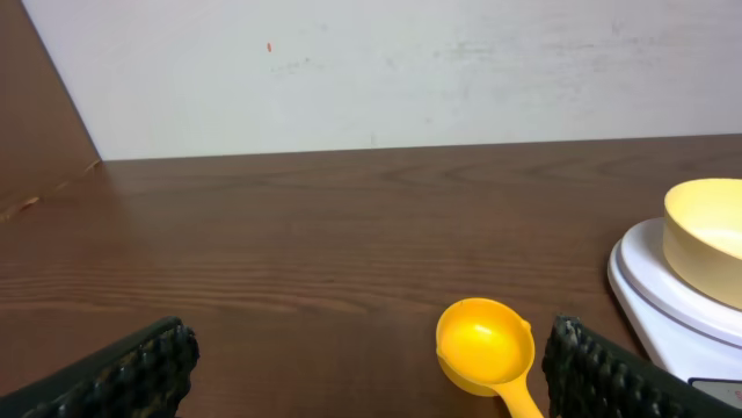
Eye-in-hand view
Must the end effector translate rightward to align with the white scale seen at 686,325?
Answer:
Yep
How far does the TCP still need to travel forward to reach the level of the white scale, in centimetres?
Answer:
Roughly 12.0 cm
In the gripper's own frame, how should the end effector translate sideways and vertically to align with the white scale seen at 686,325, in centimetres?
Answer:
Right 21.1 cm, then down 10.8 cm
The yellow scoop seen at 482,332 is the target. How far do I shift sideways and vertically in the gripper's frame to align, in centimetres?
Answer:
Right 8.5 cm, then down 14.0 cm
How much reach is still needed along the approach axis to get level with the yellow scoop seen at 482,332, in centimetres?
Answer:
Roughly 14.7 cm
